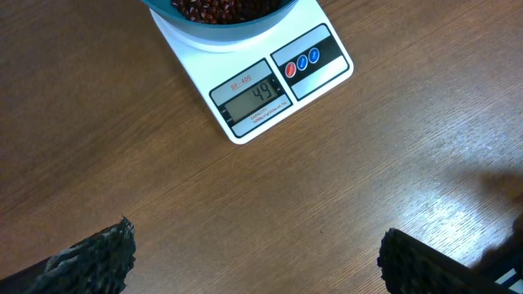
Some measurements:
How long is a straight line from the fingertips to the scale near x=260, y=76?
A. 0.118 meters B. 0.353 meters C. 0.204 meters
C

